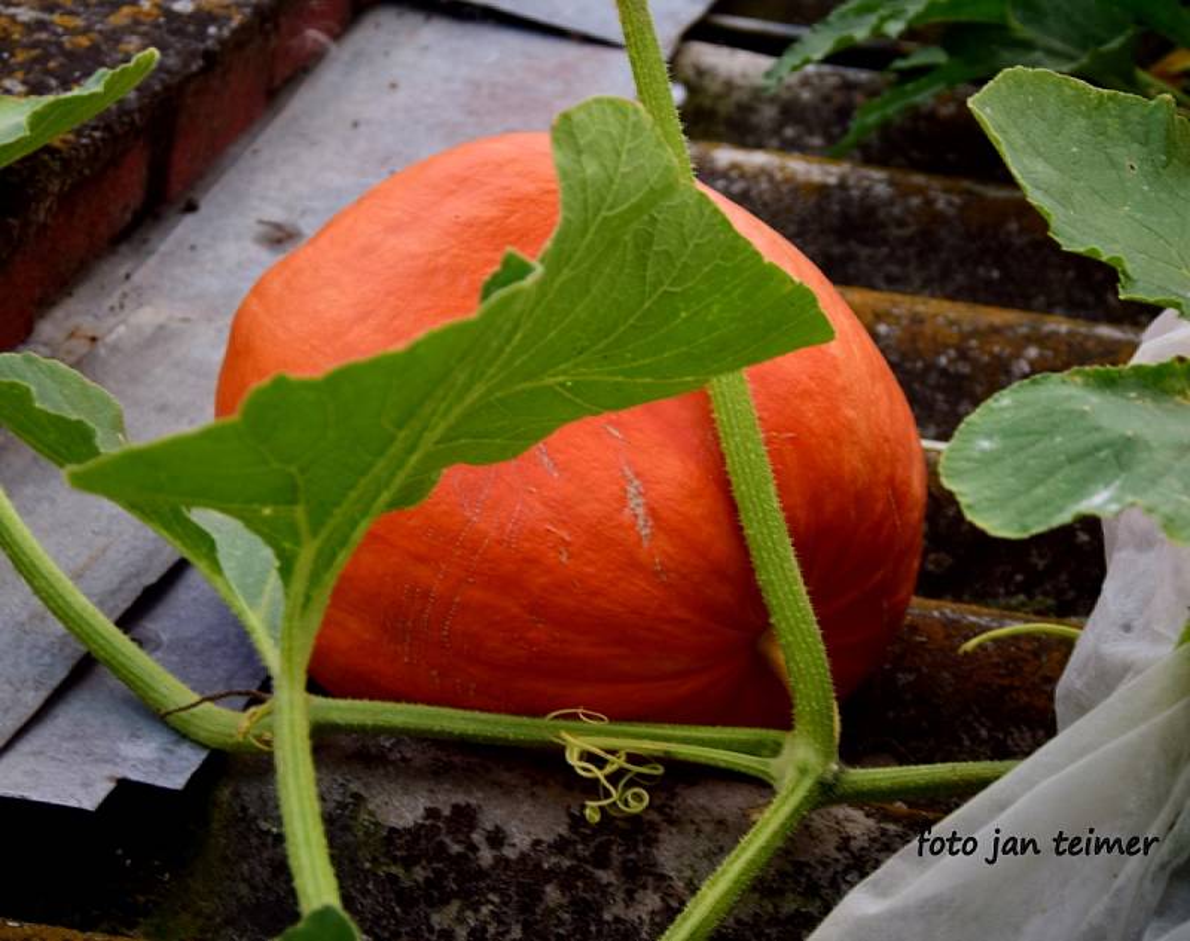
The breadth of the orange pumpkin near x=597, y=491 is about 32.5 cm.
The physical width of the leaf stem near x=777, y=564 comes out to 1.7 cm.
Of the leaf stem near x=777, y=564 and the green leaf near x=493, y=366, the more distant from the viewpoint is the leaf stem.
The range from the camera to the orange pumpkin near x=597, y=491 is 118.6 cm.
